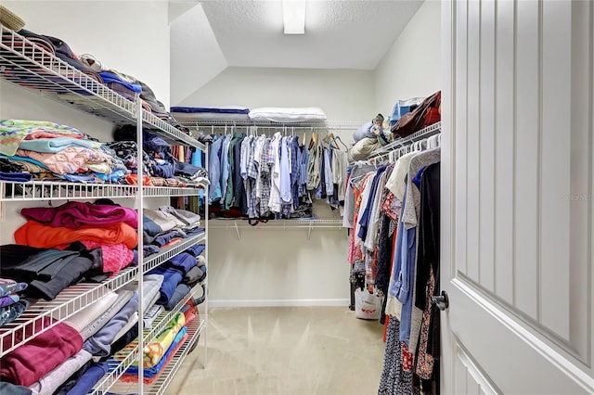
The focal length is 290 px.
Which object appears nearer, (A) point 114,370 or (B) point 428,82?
(A) point 114,370

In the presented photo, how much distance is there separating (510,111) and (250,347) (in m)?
2.30

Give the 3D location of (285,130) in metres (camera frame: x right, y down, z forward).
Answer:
(-0.12, -0.72, 3.10)

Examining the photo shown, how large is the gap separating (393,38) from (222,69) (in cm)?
173

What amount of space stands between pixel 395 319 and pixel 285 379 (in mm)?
942

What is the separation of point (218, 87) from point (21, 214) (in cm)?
247

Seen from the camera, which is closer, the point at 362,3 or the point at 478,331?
the point at 478,331

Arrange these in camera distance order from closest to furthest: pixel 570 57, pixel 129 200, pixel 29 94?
1. pixel 570 57
2. pixel 29 94
3. pixel 129 200

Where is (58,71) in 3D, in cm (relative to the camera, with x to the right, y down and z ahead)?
(-73, -38, 88)

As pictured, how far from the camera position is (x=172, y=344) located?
63.6 inches

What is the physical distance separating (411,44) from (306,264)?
2302 mm

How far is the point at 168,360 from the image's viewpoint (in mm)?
1565

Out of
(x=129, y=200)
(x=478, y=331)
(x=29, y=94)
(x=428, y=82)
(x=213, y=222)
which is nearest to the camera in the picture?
(x=478, y=331)

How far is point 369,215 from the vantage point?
1.90 meters

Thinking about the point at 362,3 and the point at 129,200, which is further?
the point at 362,3

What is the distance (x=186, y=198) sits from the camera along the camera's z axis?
2637 mm

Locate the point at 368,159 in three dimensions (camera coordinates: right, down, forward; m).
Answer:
(0.63, -0.33, 2.54)

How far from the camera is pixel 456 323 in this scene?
34.4 inches

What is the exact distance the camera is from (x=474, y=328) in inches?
30.0

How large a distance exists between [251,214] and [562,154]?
2415mm

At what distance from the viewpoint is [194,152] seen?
99.3 inches

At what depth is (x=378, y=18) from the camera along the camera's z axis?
7.51 ft

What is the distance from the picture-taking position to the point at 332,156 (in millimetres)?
2910
